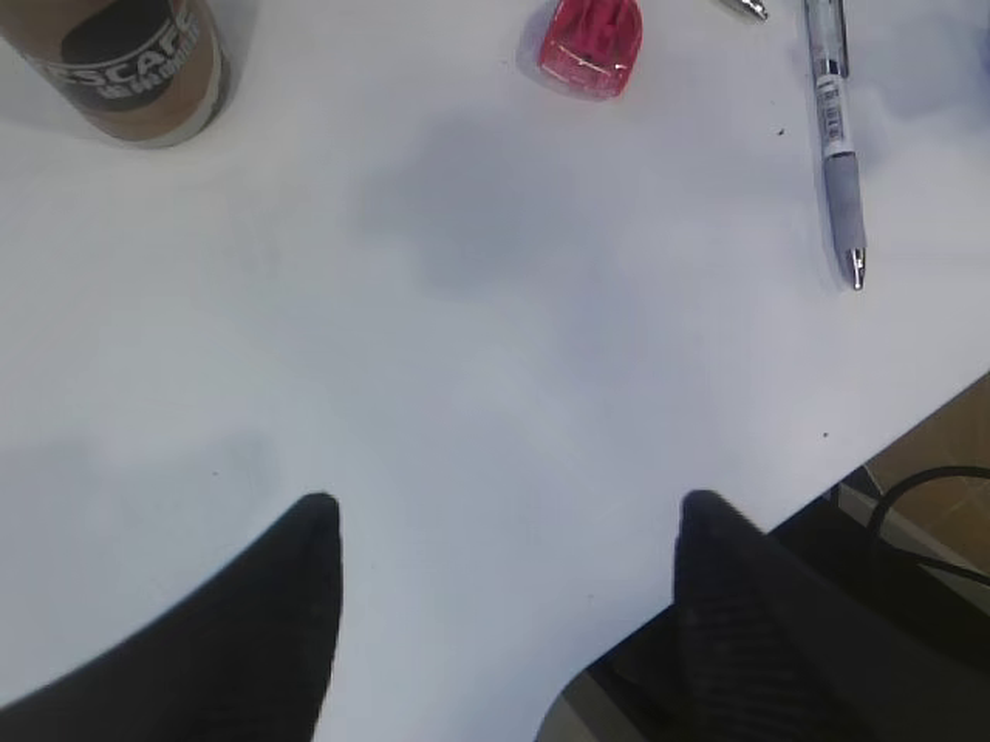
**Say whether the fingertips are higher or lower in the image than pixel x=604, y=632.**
The fingertips are higher in the image.

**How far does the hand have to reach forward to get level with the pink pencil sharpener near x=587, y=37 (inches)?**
The axial distance from the jaws to the pink pencil sharpener near x=587, y=37 is 8.7 inches.

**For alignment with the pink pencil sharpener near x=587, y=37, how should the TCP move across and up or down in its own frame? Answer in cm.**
To center the pink pencil sharpener near x=587, y=37 on the tool axis, the gripper moves 3.2 centimeters right and 7.8 centimeters up.

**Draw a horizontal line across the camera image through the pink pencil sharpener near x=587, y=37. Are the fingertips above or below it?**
In the camera image, the fingertips are below the pink pencil sharpener near x=587, y=37.

